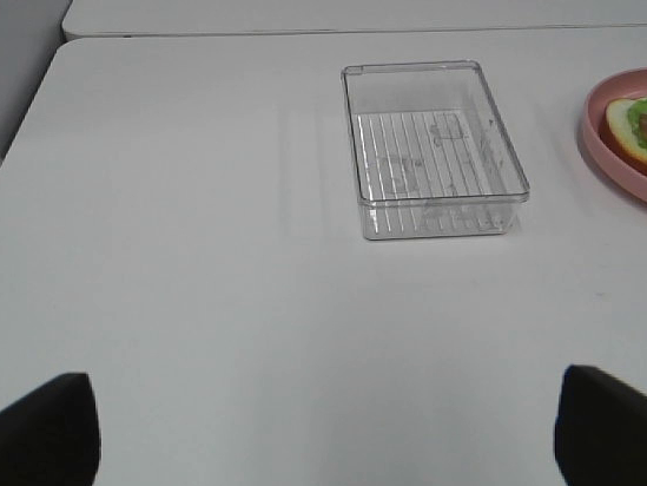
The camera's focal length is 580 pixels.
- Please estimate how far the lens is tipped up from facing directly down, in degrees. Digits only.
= 42
